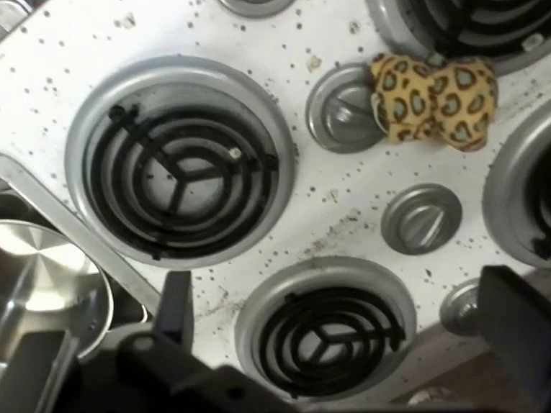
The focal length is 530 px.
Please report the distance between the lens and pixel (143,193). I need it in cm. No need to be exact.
Estimated at 30 cm.

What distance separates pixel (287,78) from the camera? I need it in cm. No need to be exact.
Maybe 29 cm.

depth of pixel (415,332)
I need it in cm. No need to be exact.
39 cm or so.

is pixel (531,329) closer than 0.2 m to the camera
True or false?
True.

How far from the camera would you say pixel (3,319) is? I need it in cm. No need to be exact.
Pixel (3,319) sits about 37 cm away.

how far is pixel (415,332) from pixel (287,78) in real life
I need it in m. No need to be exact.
My estimate is 0.22 m.

